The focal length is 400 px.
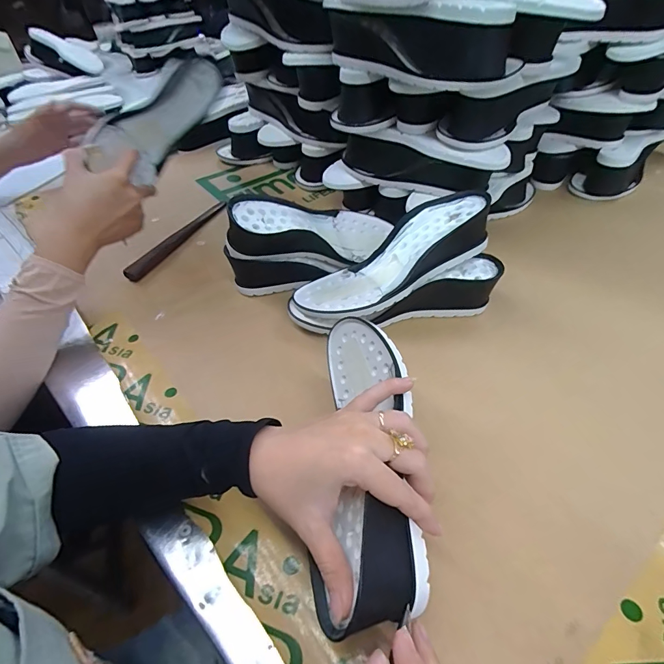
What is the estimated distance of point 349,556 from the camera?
26.4cm

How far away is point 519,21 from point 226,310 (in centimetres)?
44.5

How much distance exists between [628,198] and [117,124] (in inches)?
30.85

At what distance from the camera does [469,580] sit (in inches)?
11.12

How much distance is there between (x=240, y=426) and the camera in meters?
0.298

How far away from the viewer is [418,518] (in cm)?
25.9

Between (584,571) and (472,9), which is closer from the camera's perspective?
(584,571)

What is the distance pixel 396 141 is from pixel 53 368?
52.5 cm

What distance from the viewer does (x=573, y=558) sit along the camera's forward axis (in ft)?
0.956

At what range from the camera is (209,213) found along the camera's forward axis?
2.154 ft

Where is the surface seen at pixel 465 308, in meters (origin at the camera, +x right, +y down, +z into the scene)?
(0.160, -0.028, 0.475)

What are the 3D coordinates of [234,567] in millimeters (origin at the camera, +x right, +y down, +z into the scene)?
(-74, 179, 302)

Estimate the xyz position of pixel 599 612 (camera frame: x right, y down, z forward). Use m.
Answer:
(0.179, 0.188, 0.266)

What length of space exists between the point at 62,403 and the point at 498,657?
1.515ft

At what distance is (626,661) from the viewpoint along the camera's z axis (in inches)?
9.76

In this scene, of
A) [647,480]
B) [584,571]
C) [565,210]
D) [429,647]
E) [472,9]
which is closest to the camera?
[429,647]

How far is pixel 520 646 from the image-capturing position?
0.256 m

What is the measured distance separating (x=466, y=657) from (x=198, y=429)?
0.768 feet

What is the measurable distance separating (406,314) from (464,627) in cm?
29.8

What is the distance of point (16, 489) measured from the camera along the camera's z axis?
0.276 meters

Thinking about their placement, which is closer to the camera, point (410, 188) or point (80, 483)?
point (80, 483)

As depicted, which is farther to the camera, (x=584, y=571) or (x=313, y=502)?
(x=584, y=571)

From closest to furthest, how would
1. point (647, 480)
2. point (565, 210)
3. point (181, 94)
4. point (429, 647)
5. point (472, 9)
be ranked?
point (429, 647) < point (647, 480) < point (472, 9) < point (181, 94) < point (565, 210)
